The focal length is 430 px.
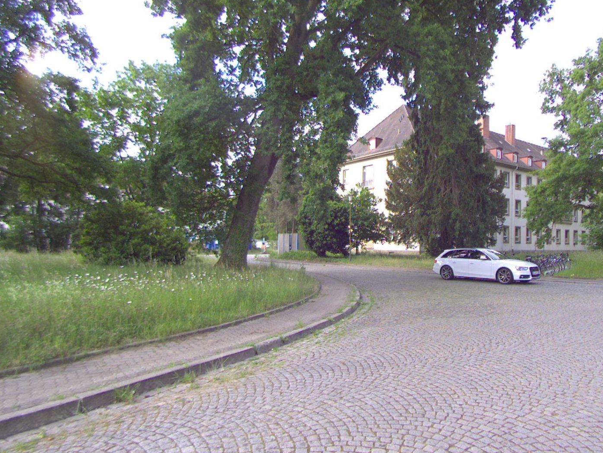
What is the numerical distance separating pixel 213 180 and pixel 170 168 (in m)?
5.34

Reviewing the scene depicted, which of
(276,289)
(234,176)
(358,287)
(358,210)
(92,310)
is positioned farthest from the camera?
(358,210)

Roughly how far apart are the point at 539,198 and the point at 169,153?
3496cm

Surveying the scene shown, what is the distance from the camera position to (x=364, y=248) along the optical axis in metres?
42.9

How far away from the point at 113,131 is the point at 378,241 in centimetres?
2981

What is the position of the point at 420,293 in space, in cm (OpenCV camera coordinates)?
(368, 199, 1289)

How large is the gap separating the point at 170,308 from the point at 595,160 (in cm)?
3935

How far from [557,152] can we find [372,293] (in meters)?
33.6

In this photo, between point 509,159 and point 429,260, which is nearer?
point 429,260

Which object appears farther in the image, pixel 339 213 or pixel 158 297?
pixel 339 213

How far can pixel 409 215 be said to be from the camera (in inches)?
1318

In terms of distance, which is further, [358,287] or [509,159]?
[509,159]

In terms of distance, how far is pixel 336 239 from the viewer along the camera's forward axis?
124 ft

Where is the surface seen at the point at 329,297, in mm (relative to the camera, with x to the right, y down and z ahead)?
(763, 1891, 11682)

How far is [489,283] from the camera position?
1526 cm

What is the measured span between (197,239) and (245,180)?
354cm

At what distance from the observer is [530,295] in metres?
12.0

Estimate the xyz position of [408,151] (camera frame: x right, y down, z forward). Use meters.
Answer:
(8.91, -6.01, 35.06)

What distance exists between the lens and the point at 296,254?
4115cm

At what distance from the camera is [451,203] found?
3086cm

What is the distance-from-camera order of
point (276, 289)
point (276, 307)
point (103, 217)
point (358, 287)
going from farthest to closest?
point (103, 217), point (358, 287), point (276, 289), point (276, 307)

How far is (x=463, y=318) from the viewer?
8.43 m

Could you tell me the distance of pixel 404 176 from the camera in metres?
34.5
